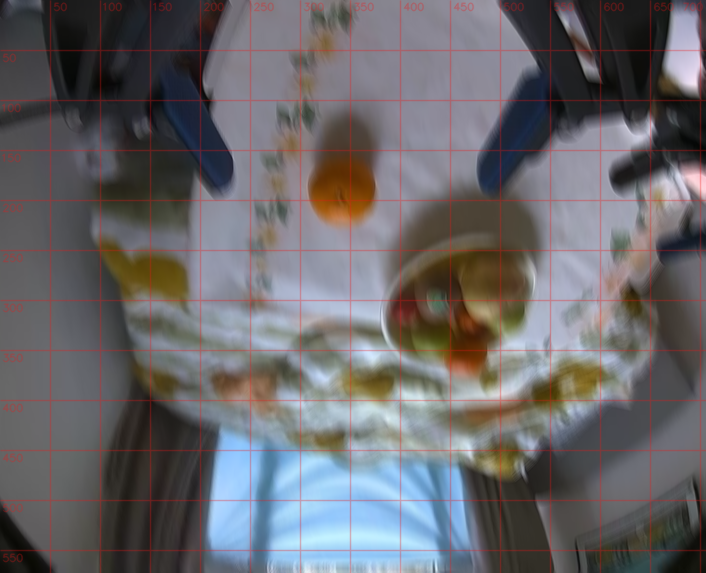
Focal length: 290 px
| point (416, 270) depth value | 314 mm |
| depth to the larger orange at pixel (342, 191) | 223 mm |
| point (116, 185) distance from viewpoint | 363 mm |
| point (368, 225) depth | 292 mm |
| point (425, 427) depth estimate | 899 mm |
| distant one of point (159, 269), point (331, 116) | point (159, 269) |
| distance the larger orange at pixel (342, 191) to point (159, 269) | 398 mm |
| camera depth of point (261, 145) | 236 mm |
